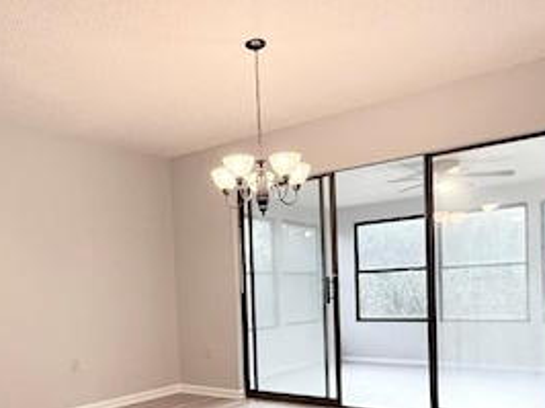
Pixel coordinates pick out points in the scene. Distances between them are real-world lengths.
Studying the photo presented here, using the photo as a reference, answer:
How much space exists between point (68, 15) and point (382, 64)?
6.65ft

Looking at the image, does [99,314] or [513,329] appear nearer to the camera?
[513,329]

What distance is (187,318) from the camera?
18.9 ft

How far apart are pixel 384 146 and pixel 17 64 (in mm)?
2803

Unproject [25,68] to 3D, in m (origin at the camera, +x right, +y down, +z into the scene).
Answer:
(-1.60, -0.83, 3.66)

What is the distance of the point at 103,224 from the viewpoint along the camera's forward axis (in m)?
5.25

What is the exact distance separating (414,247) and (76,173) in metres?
4.43

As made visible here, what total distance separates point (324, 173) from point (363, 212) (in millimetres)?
3281

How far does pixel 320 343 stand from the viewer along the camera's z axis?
5088 mm

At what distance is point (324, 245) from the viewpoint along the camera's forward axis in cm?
516

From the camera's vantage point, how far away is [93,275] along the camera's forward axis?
5053mm

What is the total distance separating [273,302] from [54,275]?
6.87 ft

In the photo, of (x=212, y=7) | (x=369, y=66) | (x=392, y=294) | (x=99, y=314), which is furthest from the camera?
(x=392, y=294)

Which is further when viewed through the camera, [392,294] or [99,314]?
[392,294]

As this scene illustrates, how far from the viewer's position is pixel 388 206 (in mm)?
7929

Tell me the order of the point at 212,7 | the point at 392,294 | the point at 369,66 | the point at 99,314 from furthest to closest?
the point at 392,294, the point at 99,314, the point at 369,66, the point at 212,7

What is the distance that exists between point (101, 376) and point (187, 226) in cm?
182

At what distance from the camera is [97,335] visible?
4.96m

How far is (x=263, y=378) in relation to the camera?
5.29 metres

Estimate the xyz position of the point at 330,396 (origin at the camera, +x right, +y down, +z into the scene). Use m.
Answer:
(0.55, 1.83, 4.93)

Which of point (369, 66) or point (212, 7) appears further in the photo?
point (369, 66)

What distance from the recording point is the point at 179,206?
5.96 m

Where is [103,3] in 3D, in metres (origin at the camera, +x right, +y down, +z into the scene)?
(-0.87, -0.97, 2.96)
